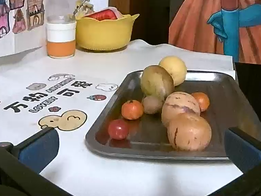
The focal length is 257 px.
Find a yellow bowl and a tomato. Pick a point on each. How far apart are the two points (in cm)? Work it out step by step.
Yellow bowl: at (104, 35), depth ≈ 69.7 cm
Tomato: at (118, 128), depth ≈ 28.6 cm
Gap across the image ≈ 17.4 cm
Depth gap = 69.7 - 28.6 = 41.1 cm
Total distance = √(gap across the image² + depth gap²) = √(17.4² + 41.1²) = 44.6 cm
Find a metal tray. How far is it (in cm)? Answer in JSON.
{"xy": [228, 95], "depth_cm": 41.8}
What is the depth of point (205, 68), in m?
0.608
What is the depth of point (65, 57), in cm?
65.8
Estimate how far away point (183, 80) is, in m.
0.461
